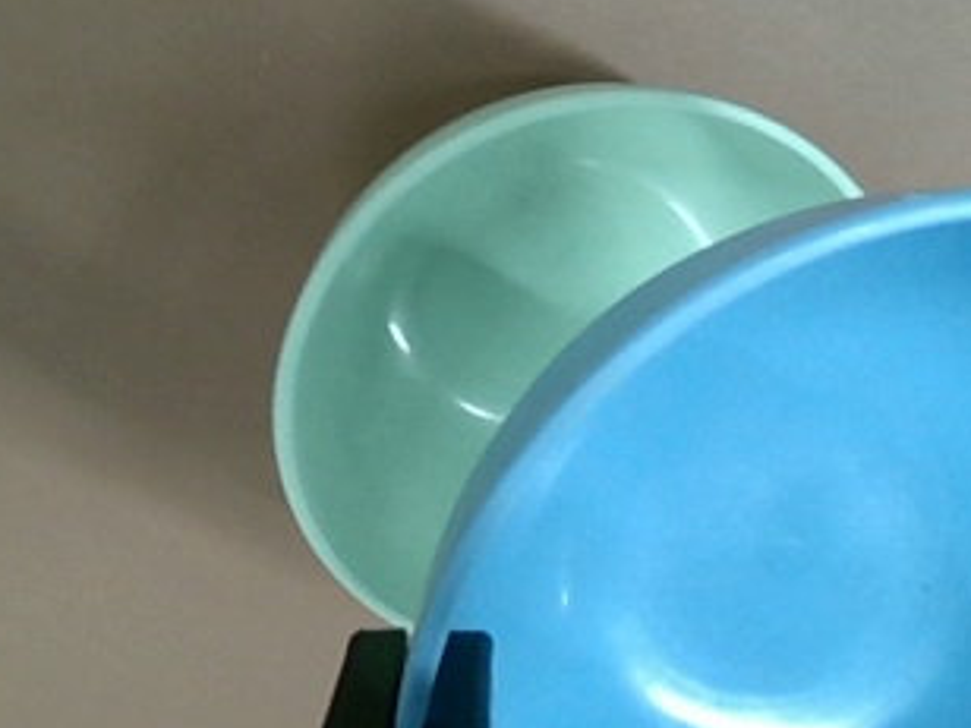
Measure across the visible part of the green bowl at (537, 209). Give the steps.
Actual size ≈ 12.5 cm
Opposite edges: (290, 500), (709, 99)
Size in pixels = √((709 − 290)² + (500 − 99)²) = 580 px
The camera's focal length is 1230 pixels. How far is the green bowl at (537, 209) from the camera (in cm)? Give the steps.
Depth = focal length × actual size ÷ size in pixels = 1230 × 12.5 ÷ 580 = 26.5 cm
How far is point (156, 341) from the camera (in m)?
0.285
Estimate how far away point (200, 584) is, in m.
0.314
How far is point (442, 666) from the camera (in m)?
0.149
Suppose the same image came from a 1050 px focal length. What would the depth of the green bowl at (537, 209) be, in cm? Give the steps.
Depth = focal length × actual size ÷ size in pixels = 1050 × 12.5 ÷ 580 = 22.6 cm
